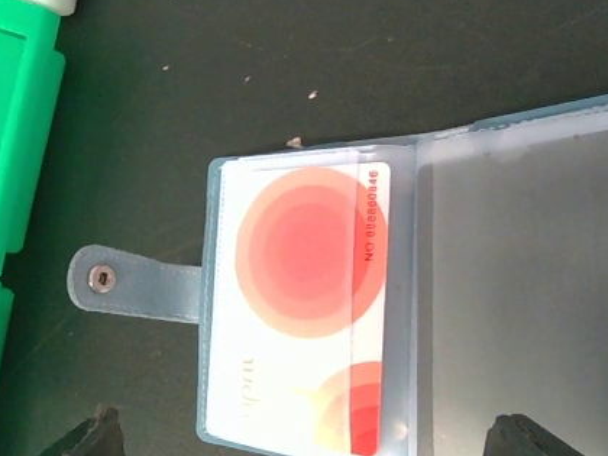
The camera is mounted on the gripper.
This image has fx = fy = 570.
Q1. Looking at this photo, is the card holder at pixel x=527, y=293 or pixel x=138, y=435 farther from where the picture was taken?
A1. Pixel x=138, y=435

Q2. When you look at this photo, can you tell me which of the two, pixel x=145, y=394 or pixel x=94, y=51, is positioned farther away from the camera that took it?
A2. Pixel x=94, y=51

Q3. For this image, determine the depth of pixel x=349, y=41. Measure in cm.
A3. Approximately 19.8cm

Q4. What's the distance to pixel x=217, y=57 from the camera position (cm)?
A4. Approximately 23.0cm

